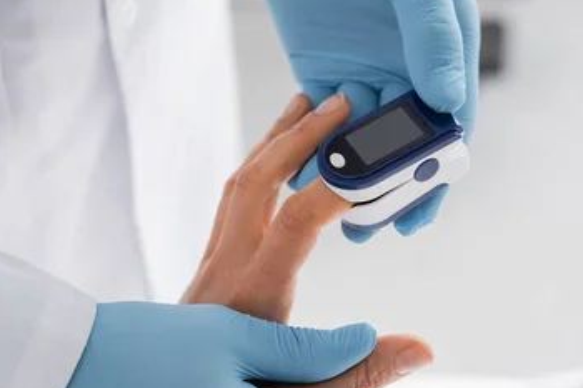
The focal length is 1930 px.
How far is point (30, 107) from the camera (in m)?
0.847
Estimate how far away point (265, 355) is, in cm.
74.5
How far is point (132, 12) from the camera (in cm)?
87.2
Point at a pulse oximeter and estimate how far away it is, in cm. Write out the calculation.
Position in the image: (392, 160)
Edges: (332, 190), (460, 127)
Apparent size = √((460 − 332)² + (190 − 127)²) = 143 px
Actual size ≈ 5.8 cm
Distance from the camera = focal length × actual size ÷ apparent size = 1930 × 5.8 ÷ 143 = 78.3 cm
